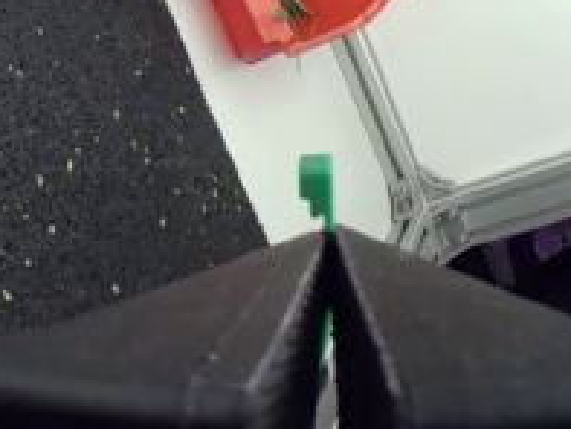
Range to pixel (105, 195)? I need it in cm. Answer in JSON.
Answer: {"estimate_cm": 37.2}
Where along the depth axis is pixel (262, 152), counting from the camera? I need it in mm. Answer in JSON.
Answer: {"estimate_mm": 583}
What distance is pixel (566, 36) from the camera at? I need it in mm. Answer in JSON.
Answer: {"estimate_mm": 741}
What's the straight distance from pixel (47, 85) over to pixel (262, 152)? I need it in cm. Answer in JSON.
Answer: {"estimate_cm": 26.3}
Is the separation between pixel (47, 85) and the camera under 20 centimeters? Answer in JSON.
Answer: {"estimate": false}
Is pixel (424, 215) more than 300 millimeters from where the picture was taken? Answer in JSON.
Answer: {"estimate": true}
